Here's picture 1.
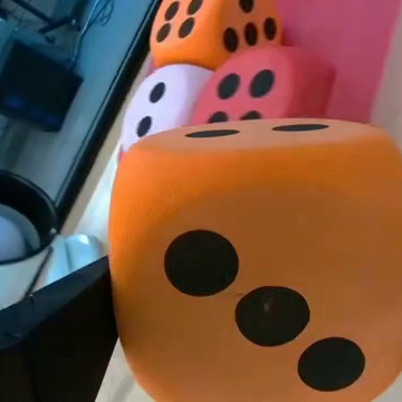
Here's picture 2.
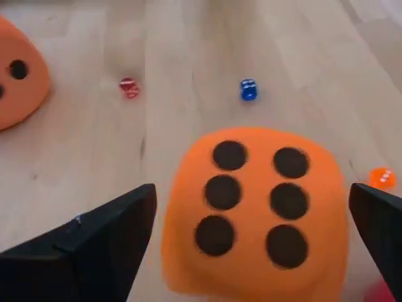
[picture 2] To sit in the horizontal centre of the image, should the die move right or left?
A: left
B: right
B
